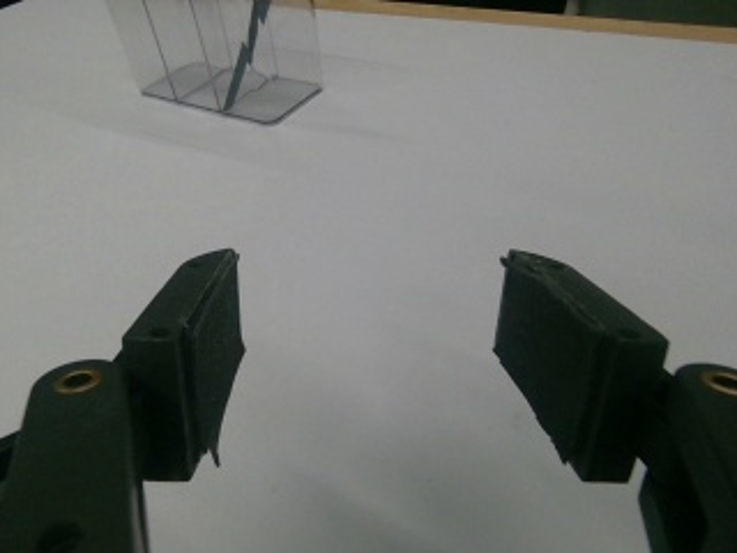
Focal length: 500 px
how far behind the spot at pixel (454, 466), depth-wise, is the spot at pixel (245, 337)? Tell me briefly. Answer: Roughly 38 mm.
Does the spot at pixel (171, 418) or the spot at pixel (579, 70) sit farther from the camera? Tell me briefly. Answer: The spot at pixel (579, 70) is farther.
I want the depth gap: how far behind the spot at pixel (652, 203) is the spot at pixel (489, 144)? Tell me briefly. Answer: The spot at pixel (489, 144) is farther by 43 mm.
The spot at pixel (47, 342) — depth? Tell me briefly. Answer: About 188 mm.
What's the straight distance from the spot at pixel (245, 337) over to the spot at pixel (171, 418)? Tell me briefly. Answer: Estimated: 115 mm.
